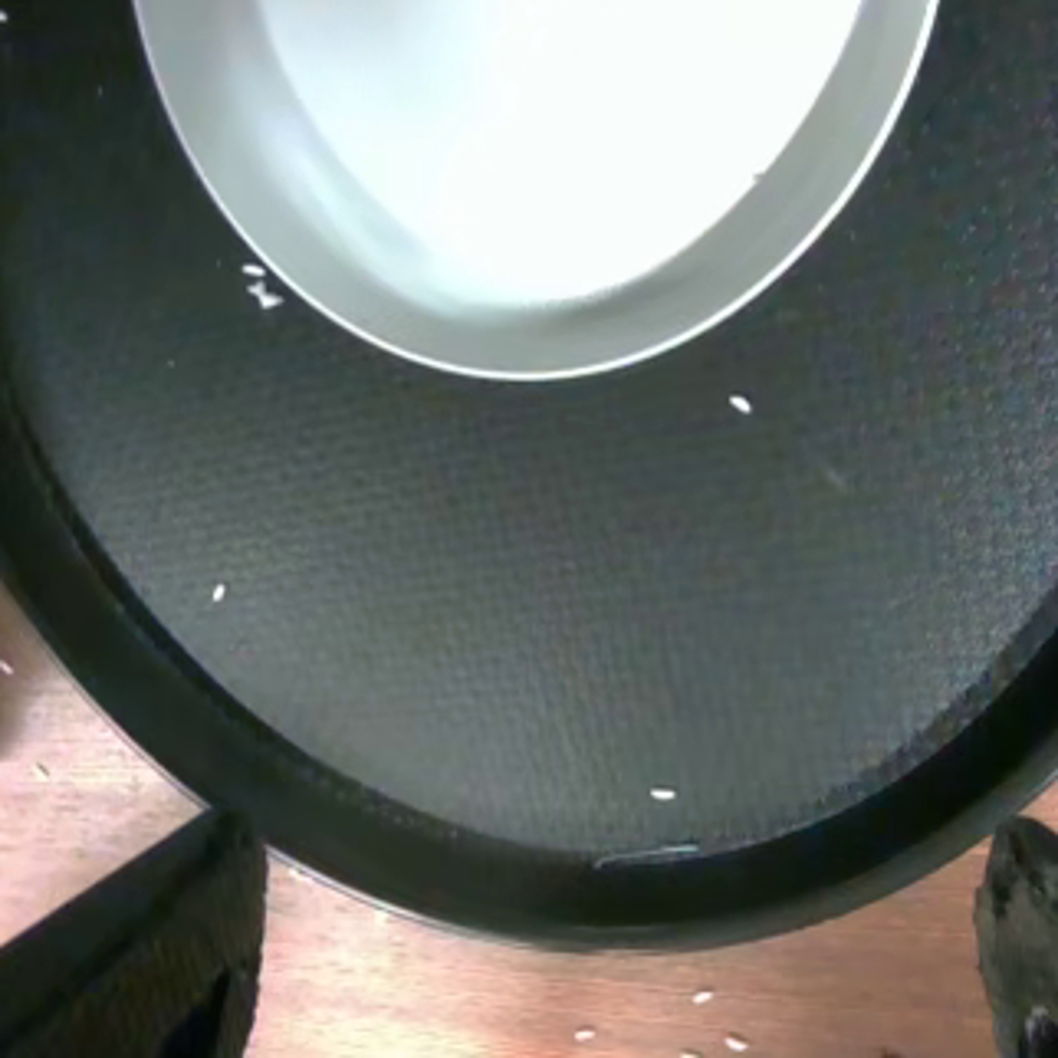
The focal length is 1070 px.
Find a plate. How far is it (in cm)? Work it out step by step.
Pixel: (527, 87)
Edges: (179, 134), (885, 134)
Size in the image = 885 - 179 = 706 px
True size ≈ 16.7 cm
Depth = focal length * true size / size in the image = 1070 * 16.7 / 706 = 25.3 cm
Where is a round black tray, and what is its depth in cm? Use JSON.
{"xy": [556, 645], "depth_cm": 29.4}
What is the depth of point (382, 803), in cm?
33.4
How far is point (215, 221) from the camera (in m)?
0.29
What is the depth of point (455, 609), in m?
0.30
